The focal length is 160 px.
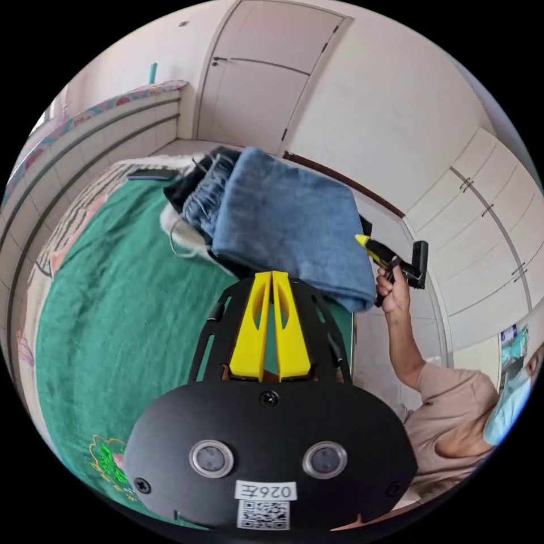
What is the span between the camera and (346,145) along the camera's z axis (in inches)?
54.56

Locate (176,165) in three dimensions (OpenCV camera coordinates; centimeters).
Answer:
(-33.2, -38.2, 41.1)

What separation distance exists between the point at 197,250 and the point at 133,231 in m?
0.18

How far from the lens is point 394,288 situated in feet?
0.83

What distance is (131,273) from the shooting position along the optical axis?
0.24 meters

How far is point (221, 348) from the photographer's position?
6.9cm

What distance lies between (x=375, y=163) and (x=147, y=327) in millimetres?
2485

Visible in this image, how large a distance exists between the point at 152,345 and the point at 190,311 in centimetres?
9.2

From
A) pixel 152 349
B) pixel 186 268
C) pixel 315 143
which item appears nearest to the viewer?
pixel 152 349

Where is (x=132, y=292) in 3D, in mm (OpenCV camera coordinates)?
(-264, 28, 231)

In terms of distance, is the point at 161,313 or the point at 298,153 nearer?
the point at 161,313

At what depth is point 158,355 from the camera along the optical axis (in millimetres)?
205

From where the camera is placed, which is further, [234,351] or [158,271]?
[158,271]

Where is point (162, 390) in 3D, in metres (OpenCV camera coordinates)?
(-0.173, 0.178, 0.176)

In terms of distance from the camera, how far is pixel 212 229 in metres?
0.26

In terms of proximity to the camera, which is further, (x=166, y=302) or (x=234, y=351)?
(x=166, y=302)

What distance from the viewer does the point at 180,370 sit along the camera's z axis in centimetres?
20.7

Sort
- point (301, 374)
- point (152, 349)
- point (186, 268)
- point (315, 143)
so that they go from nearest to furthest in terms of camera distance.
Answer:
point (301, 374)
point (152, 349)
point (186, 268)
point (315, 143)

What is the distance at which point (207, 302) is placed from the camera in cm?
27.5

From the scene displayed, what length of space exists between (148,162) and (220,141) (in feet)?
5.41

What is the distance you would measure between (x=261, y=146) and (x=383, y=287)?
6.828 feet

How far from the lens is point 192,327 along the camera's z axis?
24.7 centimetres

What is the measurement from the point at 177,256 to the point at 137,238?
0.390 ft
